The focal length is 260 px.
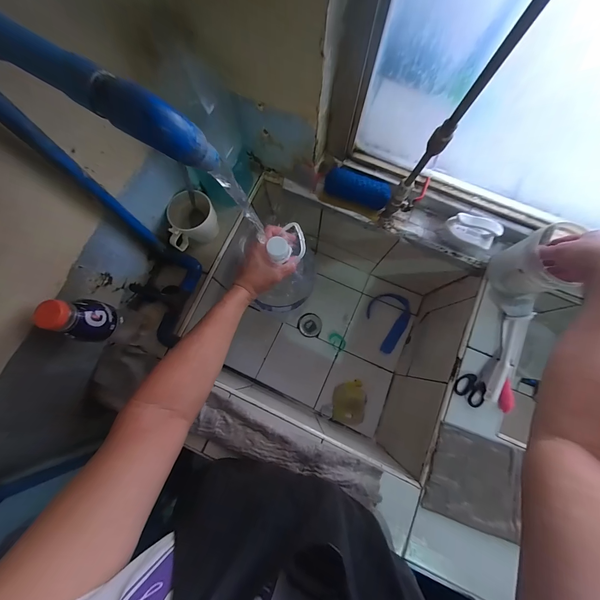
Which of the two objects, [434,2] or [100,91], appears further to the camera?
[434,2]

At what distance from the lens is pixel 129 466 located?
10.61 inches

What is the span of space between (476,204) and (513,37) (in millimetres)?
354

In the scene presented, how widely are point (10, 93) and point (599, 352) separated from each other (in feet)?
2.13

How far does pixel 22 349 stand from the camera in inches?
13.77

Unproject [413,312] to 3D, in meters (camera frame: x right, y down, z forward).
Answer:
(0.367, 0.040, 0.841)

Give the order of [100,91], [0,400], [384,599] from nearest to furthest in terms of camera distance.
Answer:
[100,91]
[384,599]
[0,400]

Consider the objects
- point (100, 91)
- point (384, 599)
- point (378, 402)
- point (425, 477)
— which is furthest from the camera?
point (378, 402)

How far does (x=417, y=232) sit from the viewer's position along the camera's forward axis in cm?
58.9

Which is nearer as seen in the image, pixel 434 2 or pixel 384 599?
pixel 384 599

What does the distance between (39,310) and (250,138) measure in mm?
461

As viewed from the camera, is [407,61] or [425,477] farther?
[425,477]

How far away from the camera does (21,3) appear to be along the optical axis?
0.23 m

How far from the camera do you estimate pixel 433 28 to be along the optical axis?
0.34 m

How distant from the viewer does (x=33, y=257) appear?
14.32 inches

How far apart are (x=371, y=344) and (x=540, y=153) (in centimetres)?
61.0

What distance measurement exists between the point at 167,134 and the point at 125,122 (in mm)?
23

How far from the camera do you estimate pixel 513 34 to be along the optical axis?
24.2 cm

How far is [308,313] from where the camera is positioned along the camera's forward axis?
0.86 metres

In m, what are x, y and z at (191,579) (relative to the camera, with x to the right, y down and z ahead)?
(-0.084, 0.217, 0.201)

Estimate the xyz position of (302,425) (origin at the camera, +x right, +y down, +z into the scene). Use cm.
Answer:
(0.4, 24.9, 51.6)

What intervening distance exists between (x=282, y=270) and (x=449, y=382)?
410 millimetres

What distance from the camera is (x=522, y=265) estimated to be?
1.562ft
